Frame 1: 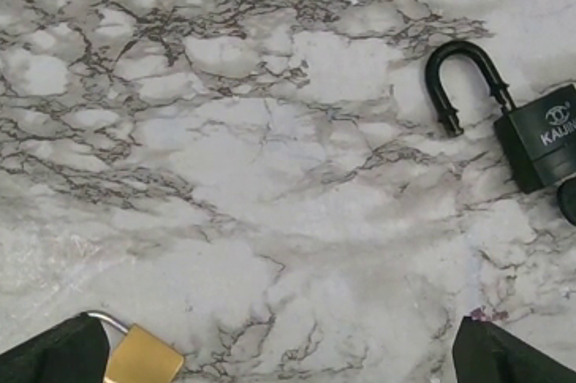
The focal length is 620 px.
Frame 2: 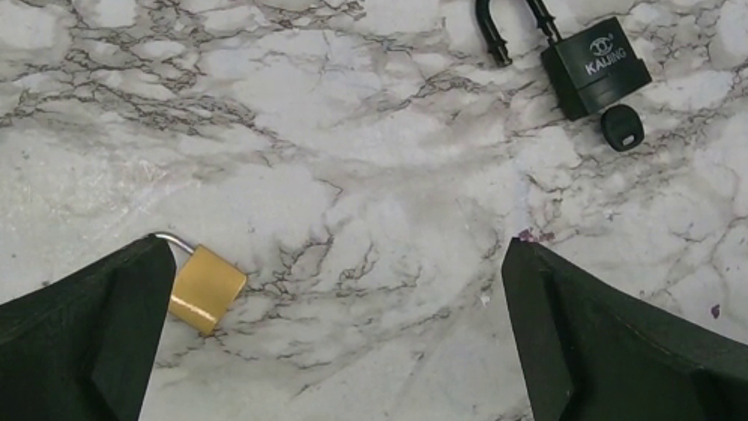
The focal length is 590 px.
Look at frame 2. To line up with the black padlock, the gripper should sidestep right.
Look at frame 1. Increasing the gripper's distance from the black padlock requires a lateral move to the left.
